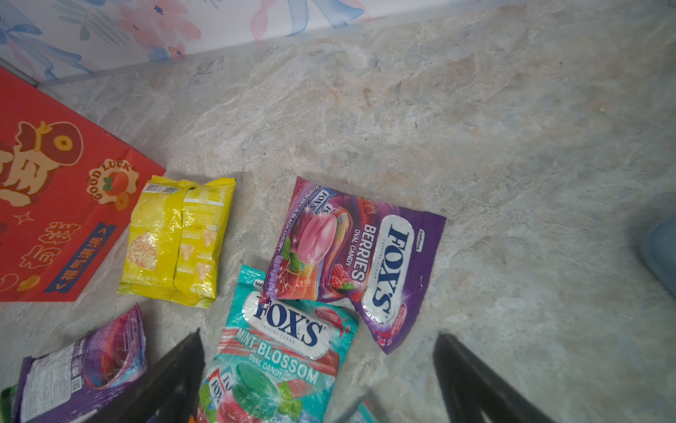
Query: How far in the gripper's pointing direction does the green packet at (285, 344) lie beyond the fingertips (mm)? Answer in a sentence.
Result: Only counting the approach direction, the green packet at (285, 344) is forward of the fingertip plane by 81 millimetres.
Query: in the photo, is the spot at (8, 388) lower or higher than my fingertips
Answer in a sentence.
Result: In the photo, the spot at (8, 388) appears lower than the fingertips.
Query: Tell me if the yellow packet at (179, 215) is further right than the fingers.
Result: Nope
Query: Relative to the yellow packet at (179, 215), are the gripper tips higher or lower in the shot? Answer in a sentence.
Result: In the shot, the gripper tips appear lower than the yellow packet at (179, 215).
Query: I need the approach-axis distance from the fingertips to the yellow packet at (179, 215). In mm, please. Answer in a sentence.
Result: In the pointing direction, the distance still to close between the jaws and the yellow packet at (179, 215) is 192 millimetres.
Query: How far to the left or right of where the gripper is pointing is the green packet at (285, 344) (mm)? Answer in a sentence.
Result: The lateral shift required before the jaws line up with the green packet at (285, 344) is 30 millimetres to the left.
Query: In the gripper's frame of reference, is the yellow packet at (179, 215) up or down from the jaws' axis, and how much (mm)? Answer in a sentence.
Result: The gripper's vertical error to the yellow packet at (179, 215), expressed in its own frame, is 44 millimetres down.
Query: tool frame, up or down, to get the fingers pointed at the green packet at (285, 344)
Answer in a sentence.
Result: In the tool frame, pointing straight at the green packet at (285, 344) requires the gripper to move down.
